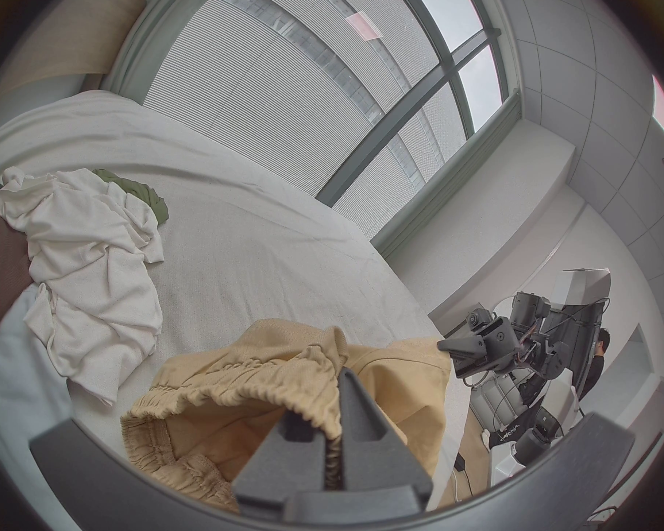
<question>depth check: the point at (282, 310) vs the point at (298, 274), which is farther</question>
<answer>The point at (298, 274) is the more distant one.</answer>
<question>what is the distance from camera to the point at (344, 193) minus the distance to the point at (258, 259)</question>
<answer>by 109 cm</answer>
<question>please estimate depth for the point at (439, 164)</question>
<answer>160 cm, roughly.</answer>
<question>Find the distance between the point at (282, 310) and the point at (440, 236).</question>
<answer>Just about 201 cm.</answer>
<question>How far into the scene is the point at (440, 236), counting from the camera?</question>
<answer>185 cm or so.</answer>
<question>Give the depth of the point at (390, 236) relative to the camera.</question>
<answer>Approximately 186 cm.</answer>
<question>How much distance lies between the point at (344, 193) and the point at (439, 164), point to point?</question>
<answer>It comes to 107 cm.</answer>
